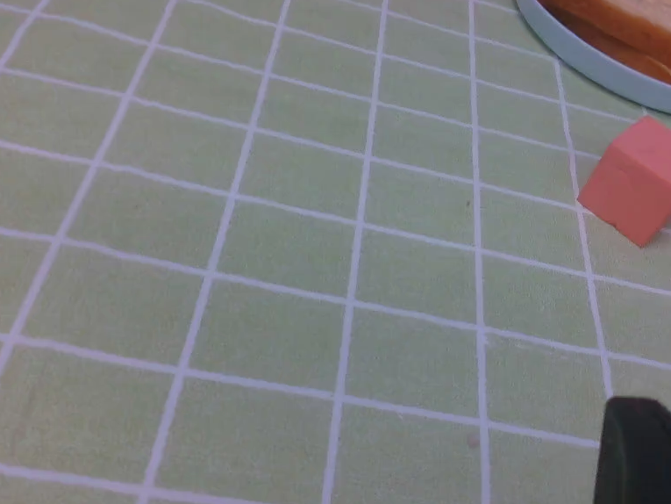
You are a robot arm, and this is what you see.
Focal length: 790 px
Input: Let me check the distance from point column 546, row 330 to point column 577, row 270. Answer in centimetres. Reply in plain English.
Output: The distance separating point column 546, row 330 and point column 577, row 270 is roughly 4 centimetres.
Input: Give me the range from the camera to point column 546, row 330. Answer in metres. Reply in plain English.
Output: The range from the camera to point column 546, row 330 is 0.28 metres.
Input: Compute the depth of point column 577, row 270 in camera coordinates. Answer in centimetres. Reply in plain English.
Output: Point column 577, row 270 appears at a camera distance of 30 centimetres.
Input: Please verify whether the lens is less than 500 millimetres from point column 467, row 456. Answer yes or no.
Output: Yes
